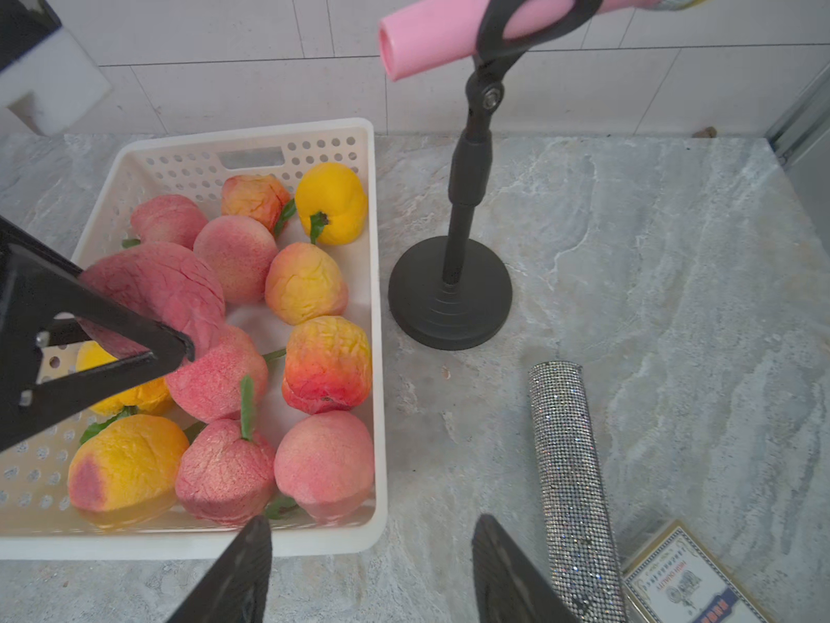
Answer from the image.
measured fingertip distance to the white basket at (x=156, y=542) - 16 cm
vertical error from the gripper's centerline to the small printed box at (x=685, y=583), wrist view - down by 14 cm
distance camera to the silver glitter microphone at (x=568, y=484) - 23 cm
the silver glitter microphone at (x=568, y=484) left-right offset relative to the gripper - right by 13 cm
the black stand at (x=451, y=294) side-to-side offset relative to the gripper - right by 7 cm
lateral correction for the small printed box at (x=685, y=583) - right by 19 cm
